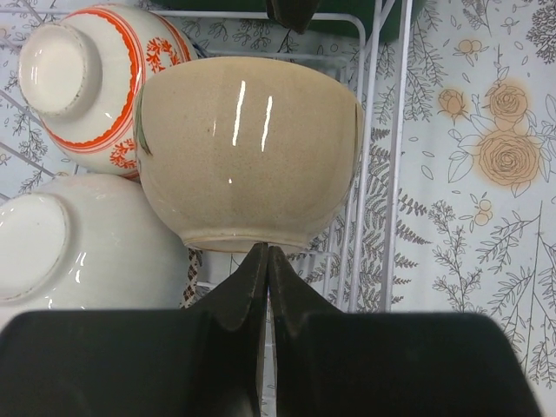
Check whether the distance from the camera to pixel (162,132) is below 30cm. yes
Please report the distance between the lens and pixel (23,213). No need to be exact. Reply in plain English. Looking through the camera, pixel (23,213) is about 17cm away.
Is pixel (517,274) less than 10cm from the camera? no
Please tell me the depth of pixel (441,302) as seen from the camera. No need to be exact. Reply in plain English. Looking through the camera, pixel (441,302) is about 24cm away.
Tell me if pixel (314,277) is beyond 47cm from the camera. no
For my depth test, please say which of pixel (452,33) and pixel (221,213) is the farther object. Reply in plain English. Between pixel (452,33) and pixel (221,213), the one lying at greater depth is pixel (452,33).
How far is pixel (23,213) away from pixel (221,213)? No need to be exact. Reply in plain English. The vector from pixel (23,213) to pixel (221,213) has a length of 11cm.
